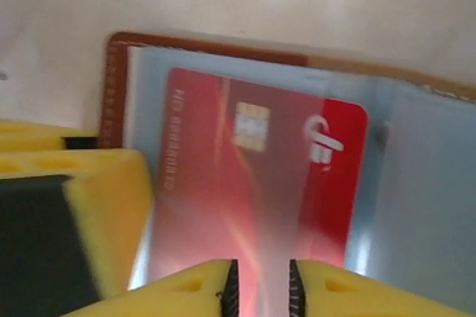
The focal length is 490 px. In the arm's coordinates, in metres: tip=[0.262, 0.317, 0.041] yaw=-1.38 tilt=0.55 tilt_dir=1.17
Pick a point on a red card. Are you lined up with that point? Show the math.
Red card: pixel (260, 163)
Spot straight below the gripper: (310, 236)
Offset right in the image: about -0.013 m
Offset up in the image: about 0.016 m
Image right, in the arm's axes = (cos(yaw), sin(yaw)) = (cos(-1.38), sin(-1.38)) = (0.190, -0.982)
Image up, in the arm's axes = (-sin(yaw), cos(yaw)) = (0.982, 0.190)
Move = offset right * image right + offset up * image up = -0.013 * (0.190, -0.982) + 0.016 * (0.982, 0.190) = (0.013, 0.016) m
Target = tip + move = (0.262, 0.317) + (0.013, 0.016) = (0.275, 0.333) m
Distance to move = sqrt(0.013^2 + 0.016^2) = 0.021 m
Lined up (within 0.02 m)? 0.021 >= 0.02, so no
